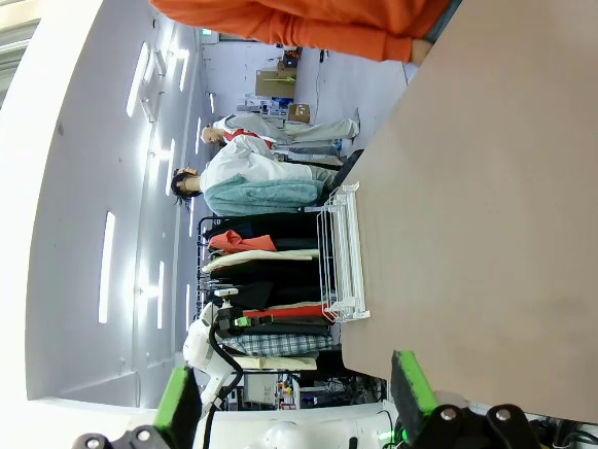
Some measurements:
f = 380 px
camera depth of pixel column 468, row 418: 3.6 in
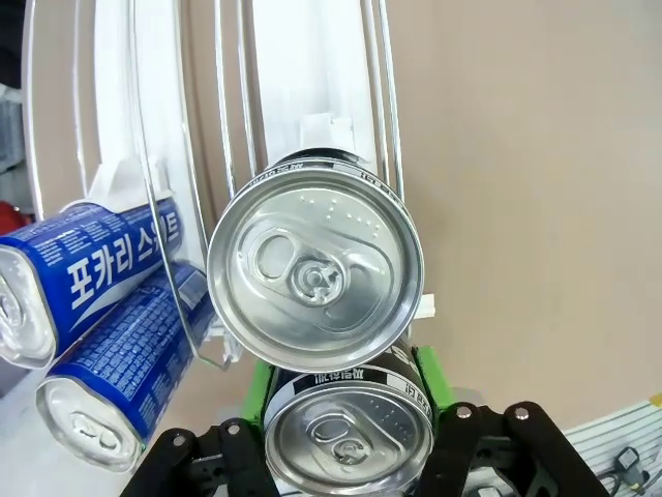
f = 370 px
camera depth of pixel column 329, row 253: 4.1 in
